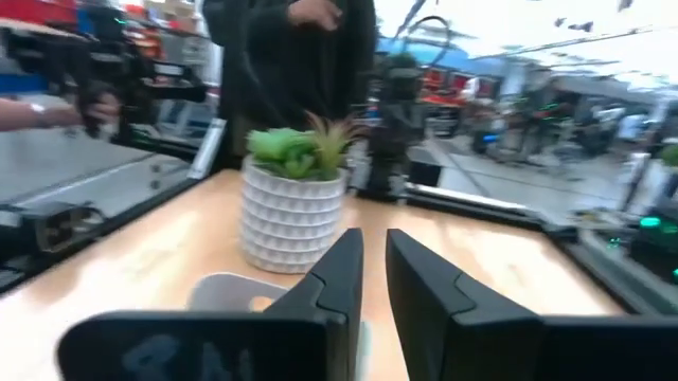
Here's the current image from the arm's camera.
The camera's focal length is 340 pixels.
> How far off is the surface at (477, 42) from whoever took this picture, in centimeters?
427.4 cm, roughly.
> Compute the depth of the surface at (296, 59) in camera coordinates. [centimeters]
About 70.9 cm.
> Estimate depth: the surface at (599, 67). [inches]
It's roughly 155.7 in from the lens.
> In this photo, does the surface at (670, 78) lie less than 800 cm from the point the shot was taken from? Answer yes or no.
yes
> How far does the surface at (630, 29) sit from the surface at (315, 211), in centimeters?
I'd say 498.1 cm.
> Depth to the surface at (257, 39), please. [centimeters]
It's roughly 69.2 cm from the lens.
